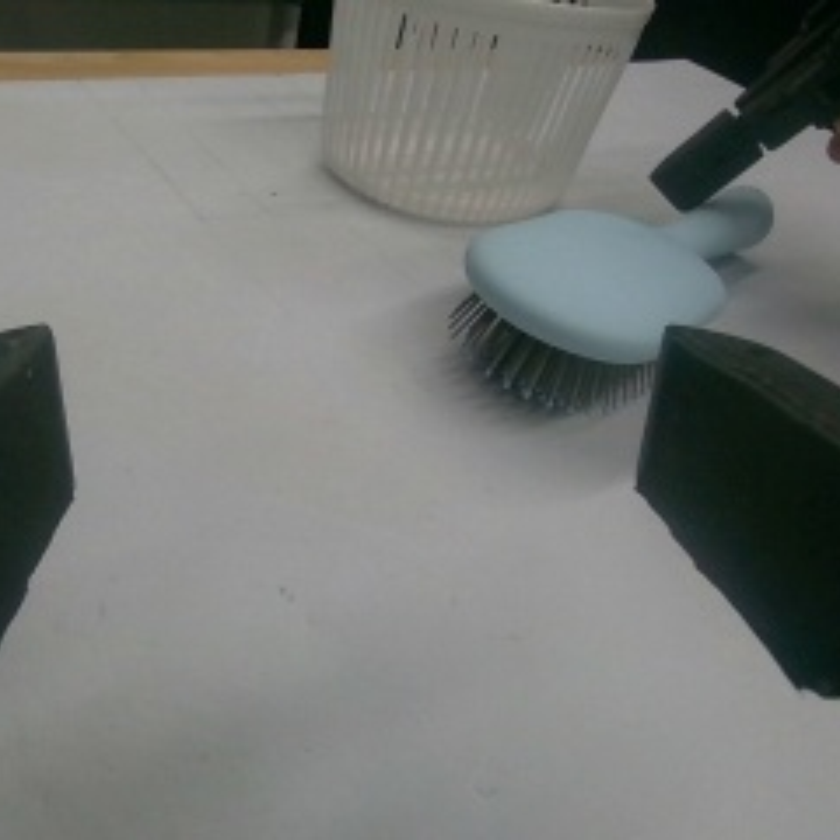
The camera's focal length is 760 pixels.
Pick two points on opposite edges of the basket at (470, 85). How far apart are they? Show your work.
Real size ≈ 12.0 cm
Edge pixels: (323, 112), (600, 112)
Apparent size = 600 − 323 = 277 px
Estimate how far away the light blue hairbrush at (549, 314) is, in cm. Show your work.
Real size ≈ 9.0 cm
Edge pixels: (452, 328), (722, 291)
Apparent size = √((722 − 452)² + (328 − 291)²) = 273 px
Distance from the camera = focal length × real size / apparent size = 760 × 9.0 / 273 = 25.1 cm
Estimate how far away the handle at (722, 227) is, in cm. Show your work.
Real size ≈ 2.5 cm
Edge pixels: (708, 199), (733, 249)
Apparent size = √((733 − 708)² + (249 − 199)²) = 56 px
Distance from the camera = focal length × real size / apparent size = 760 × 2.5 / 56 = 33.9 cm
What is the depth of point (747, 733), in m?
0.175
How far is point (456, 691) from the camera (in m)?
0.170
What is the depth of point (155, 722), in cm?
15.2
